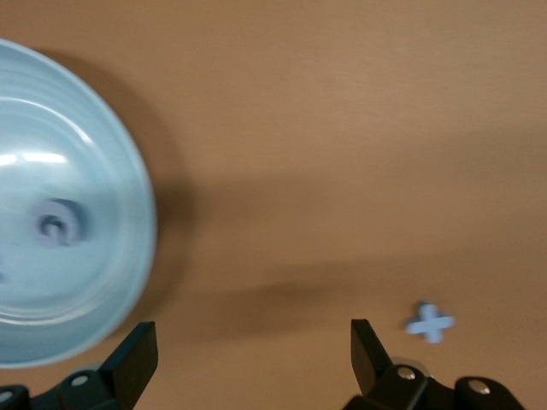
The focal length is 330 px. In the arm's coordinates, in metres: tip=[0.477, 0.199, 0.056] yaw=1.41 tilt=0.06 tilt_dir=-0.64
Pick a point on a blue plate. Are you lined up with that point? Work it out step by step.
Blue plate: at (79, 213)
Where the gripper would land: (261, 278)
Gap right in the image ≈ -0.115 m
Gap up in the image ≈ 0.048 m
Image right, in the arm's axes = (cos(yaw), sin(yaw)) = (cos(1.41), sin(1.41)) = (0.160, 0.987)
Image up, in the arm's axes = (-sin(yaw), cos(yaw)) = (-0.987, 0.160)
Move = gap right · image right + gap up · image up = -0.115 · (0.160, 0.987) + 0.048 · (-0.987, 0.160) = (-0.066, -0.106) m
Target = tip + move = (0.477, 0.199) + (-0.066, -0.106) = (0.411, 0.093) m
Distance to move = √((-0.066)² + (-0.106)²) = 0.125 m
Lined up (within 0.02 m)? 0.125 ≥ 0.02, so no
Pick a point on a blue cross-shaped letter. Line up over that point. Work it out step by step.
Blue cross-shaped letter: at (432, 320)
Where the gripper would land: (261, 278)
Gap right in the image ≈ 0.116 m
Gap up in the image ≈ -0.029 m
Image right, in the arm's axes = (cos(yaw), sin(yaw)) = (cos(1.41), sin(1.41)) = (0.160, 0.987)
Image up, in the arm's axes = (-sin(yaw), cos(yaw)) = (-0.987, 0.160)
Move = gap right · image right + gap up · image up = 0.116 · (0.160, 0.987) + (-0.029) · (-0.987, 0.160) = (0.047, 0.110) m
Target = tip + move = (0.477, 0.199) + (0.047, 0.110) = (0.524, 0.309) m
Distance to move = √(0.047² + 0.110²) = 0.120 m
Lined up before the move (within 0.02 m)? 0.120 ≥ 0.02, so no
